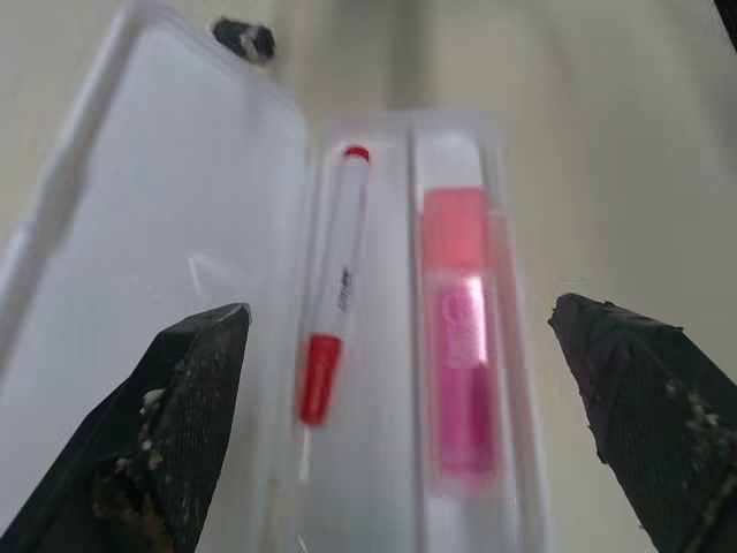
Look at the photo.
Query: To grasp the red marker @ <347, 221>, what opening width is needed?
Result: Approx. 1.4 centimetres
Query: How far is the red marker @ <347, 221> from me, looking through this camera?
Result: Approx. 20.7 centimetres
